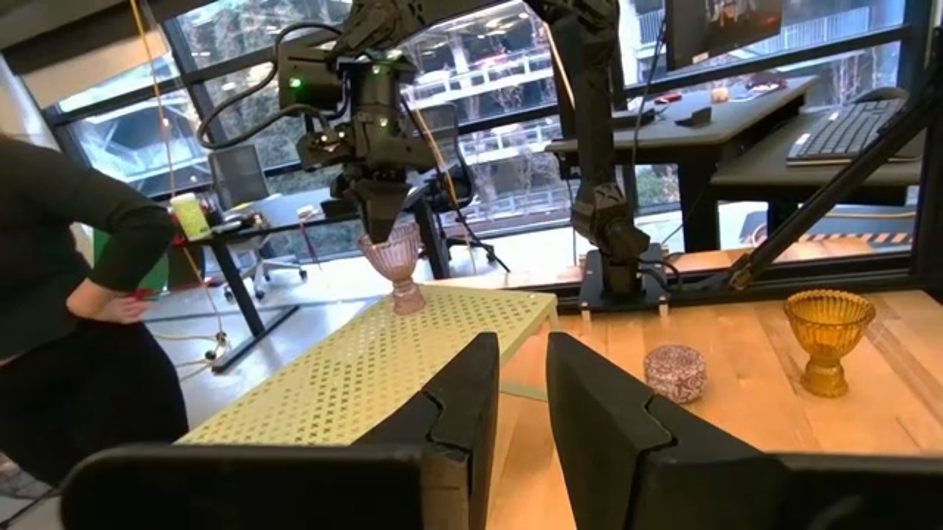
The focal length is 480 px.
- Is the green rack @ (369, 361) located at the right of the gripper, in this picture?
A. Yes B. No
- B
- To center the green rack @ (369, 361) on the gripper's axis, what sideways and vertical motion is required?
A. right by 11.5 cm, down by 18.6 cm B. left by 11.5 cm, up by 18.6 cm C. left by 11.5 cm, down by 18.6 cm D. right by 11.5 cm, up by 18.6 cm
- C
